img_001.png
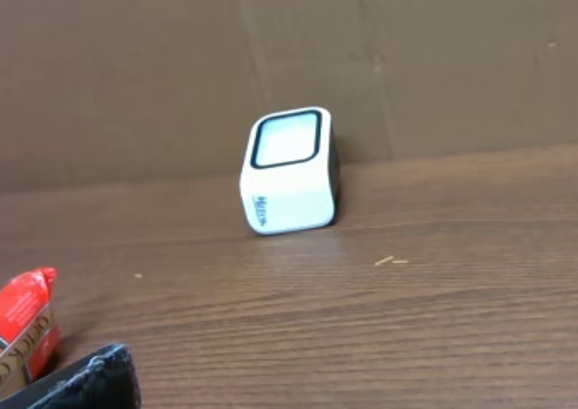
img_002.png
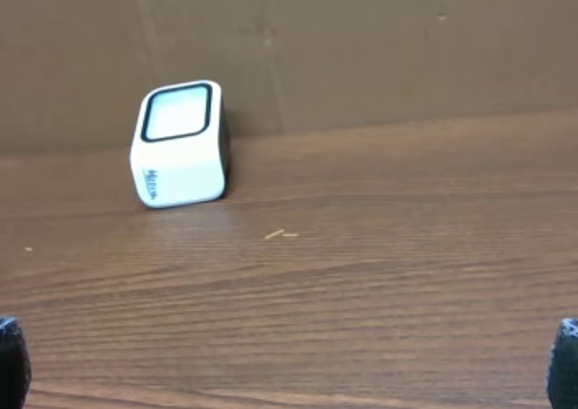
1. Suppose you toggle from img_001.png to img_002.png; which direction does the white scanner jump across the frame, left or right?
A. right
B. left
B. left
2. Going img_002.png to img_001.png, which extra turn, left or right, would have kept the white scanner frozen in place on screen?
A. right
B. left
A. right
